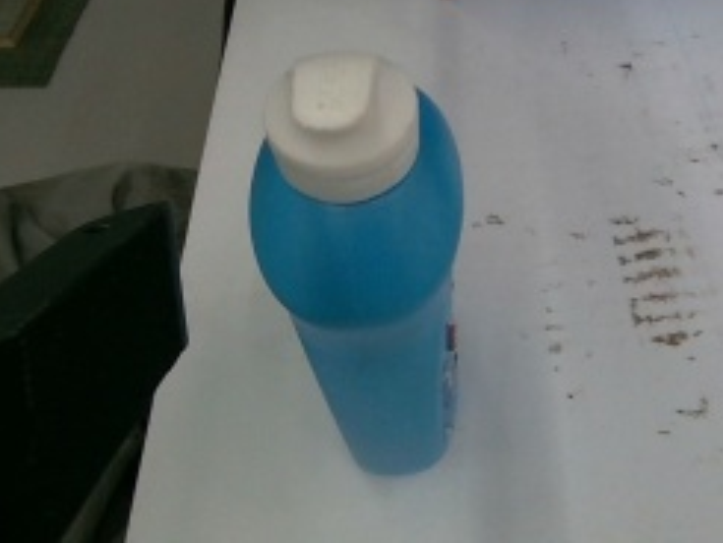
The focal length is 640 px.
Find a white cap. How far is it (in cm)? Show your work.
Position in the image: (343, 104)
Edge pixels: (267, 128), (417, 128)
Size in the image = 417 - 267 = 150 px
Actual size ≈ 3.1 cm
Distance = focal length * actual size / size in the image = 640 * 3.1 / 150 = 13.2 cm
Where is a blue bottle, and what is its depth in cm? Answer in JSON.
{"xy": [355, 190], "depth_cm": 13.3}
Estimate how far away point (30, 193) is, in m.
0.479
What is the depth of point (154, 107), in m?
1.263
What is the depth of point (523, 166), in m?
0.359
